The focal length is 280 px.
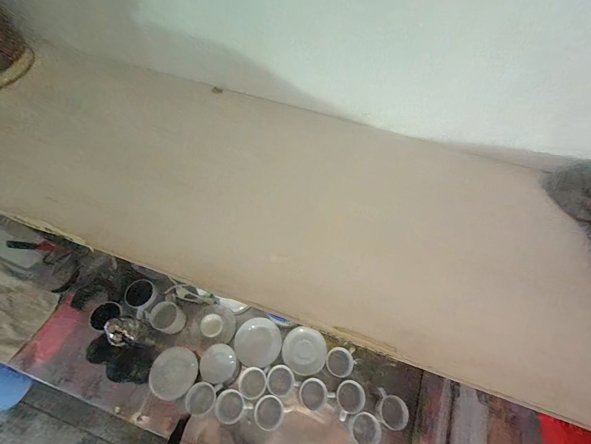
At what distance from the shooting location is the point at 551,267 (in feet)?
1.092

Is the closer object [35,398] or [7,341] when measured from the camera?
[7,341]

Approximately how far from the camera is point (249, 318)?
101.9cm

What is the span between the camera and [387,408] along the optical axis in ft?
2.788

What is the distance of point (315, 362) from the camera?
0.904 meters

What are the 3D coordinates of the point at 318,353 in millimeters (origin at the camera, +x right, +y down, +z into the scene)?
(75, 429, 915)

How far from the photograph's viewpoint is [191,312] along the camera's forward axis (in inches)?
39.39

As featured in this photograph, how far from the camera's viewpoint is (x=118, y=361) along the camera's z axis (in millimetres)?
879

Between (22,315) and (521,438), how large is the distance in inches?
57.86

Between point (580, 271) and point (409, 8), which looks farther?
point (409, 8)

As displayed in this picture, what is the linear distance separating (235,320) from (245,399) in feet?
0.826

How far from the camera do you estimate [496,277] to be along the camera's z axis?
14.58 inches

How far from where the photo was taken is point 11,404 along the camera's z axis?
1.429 m

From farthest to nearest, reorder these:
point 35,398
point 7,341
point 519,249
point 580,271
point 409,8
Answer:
point 35,398
point 7,341
point 409,8
point 519,249
point 580,271

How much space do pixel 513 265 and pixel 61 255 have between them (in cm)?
108.0

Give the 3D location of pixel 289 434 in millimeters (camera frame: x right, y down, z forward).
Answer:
(-20, 675, 888)

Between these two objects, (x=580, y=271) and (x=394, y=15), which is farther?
(x=394, y=15)

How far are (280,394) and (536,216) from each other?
81.5 centimetres

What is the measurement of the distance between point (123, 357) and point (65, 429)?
1.091 m

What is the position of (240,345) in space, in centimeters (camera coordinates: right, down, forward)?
(-18.9, 42.1, 95.2)

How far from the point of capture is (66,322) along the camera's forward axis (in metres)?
0.986

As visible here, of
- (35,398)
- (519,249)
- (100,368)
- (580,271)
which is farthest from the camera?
(35,398)

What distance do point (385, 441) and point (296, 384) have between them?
41.6 cm
